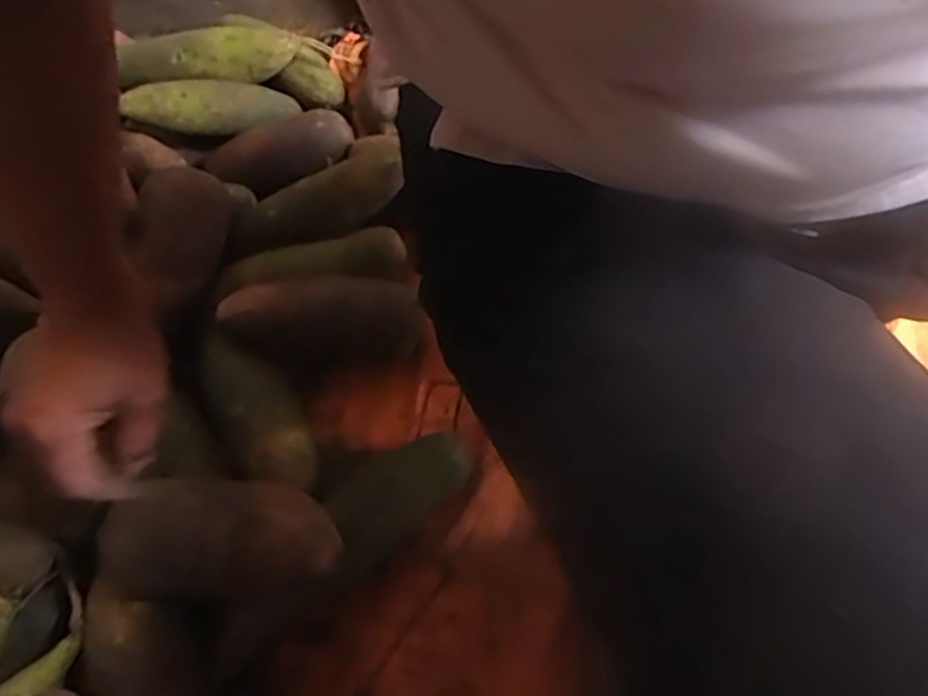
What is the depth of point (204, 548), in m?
0.460
